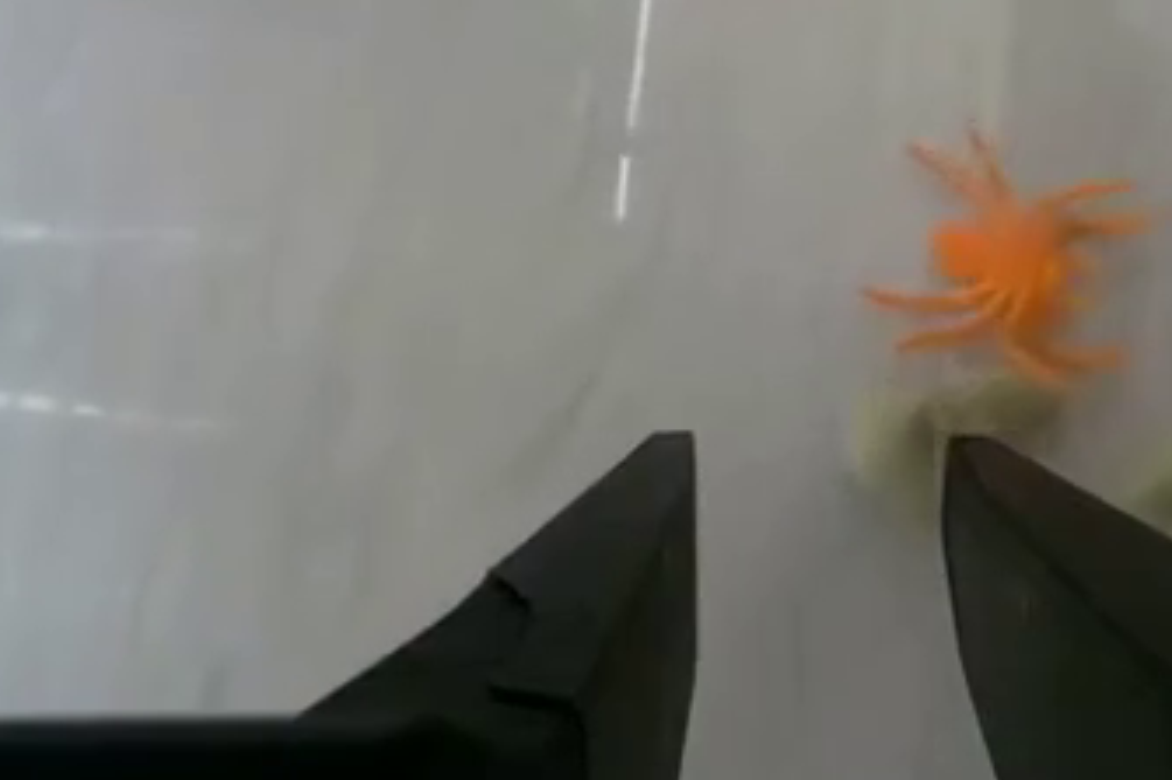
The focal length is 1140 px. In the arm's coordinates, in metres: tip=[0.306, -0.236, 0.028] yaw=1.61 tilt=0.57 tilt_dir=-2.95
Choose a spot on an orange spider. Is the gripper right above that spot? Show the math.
Orange spider: at (1009, 271)
Where the gripper would land: (828, 494)
Gap right in the image ~ 0.023 m
Gap up in the image ~ 0.027 m
Image right, in the arm's axes = (cos(yaw), sin(yaw)) = (cos(1.61), sin(1.61)) = (-0.039, 0.999)
Image up, in the arm's axes = (-sin(yaw), cos(yaw)) = (-0.999, -0.039)
Move = gap right * image right + gap up * image up = 0.023 * (-0.039, 0.999) + 0.027 * (-0.999, -0.039) = (-0.028, 0.022) m
New position = tip + move = (0.306, -0.236) + (-0.028, 0.022) = (0.278, -0.214) m
Length of the move = sqrt((-0.028)**2 + 0.022**2) = 0.036 m
Lined up (within 0.02 m)? 0.036 >= 0.02, so no
